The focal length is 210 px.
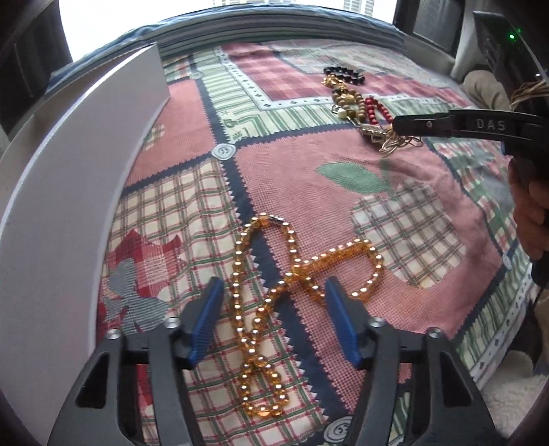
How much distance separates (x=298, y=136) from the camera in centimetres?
20.1

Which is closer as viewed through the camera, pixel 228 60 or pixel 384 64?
pixel 228 60

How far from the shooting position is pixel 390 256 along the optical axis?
139mm

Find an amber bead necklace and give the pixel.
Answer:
(299, 271)

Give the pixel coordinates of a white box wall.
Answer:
(69, 191)

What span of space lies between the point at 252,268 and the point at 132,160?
174 millimetres

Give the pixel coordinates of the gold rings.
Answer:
[395,143]

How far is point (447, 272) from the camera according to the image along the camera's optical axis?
4.85 inches

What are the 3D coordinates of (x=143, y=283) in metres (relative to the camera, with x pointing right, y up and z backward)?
(-0.092, -0.040, -0.127)

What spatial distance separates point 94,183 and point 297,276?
17.3 centimetres

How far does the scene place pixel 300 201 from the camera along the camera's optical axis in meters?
0.161

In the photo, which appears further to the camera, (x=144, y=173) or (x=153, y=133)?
(x=153, y=133)

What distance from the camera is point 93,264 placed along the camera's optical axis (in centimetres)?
12.0

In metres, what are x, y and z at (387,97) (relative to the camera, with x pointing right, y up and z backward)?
(0.192, 0.217, -0.266)

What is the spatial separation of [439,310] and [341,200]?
0.385 ft

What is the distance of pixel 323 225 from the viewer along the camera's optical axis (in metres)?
0.151

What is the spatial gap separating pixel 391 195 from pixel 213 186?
0.505 feet

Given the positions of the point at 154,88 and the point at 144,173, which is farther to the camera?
the point at 154,88

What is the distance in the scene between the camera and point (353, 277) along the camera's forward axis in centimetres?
13.2

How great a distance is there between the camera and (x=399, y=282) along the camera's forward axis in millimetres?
128
